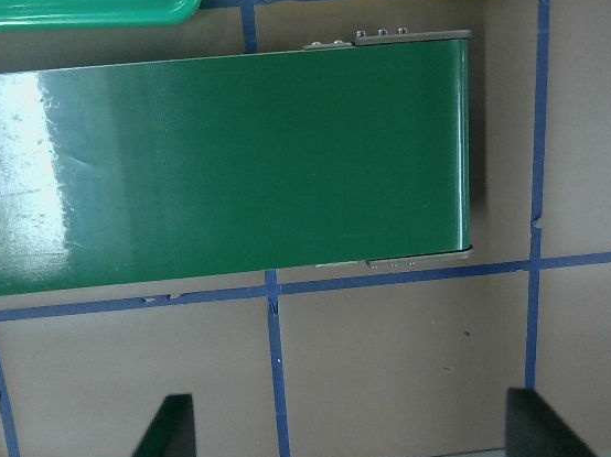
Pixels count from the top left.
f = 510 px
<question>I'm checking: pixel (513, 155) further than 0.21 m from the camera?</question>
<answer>yep</answer>
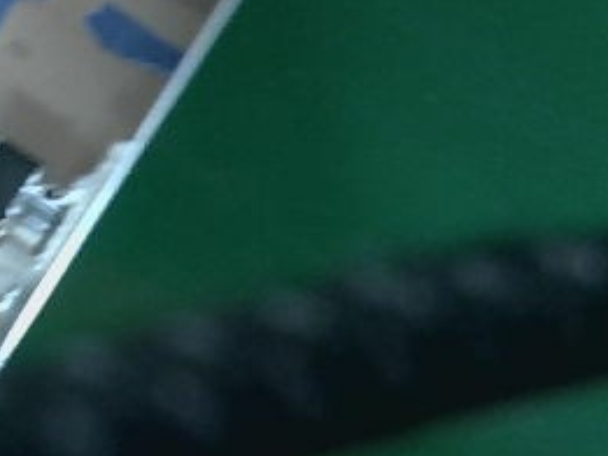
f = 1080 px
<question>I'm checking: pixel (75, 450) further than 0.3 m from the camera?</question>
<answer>nope</answer>
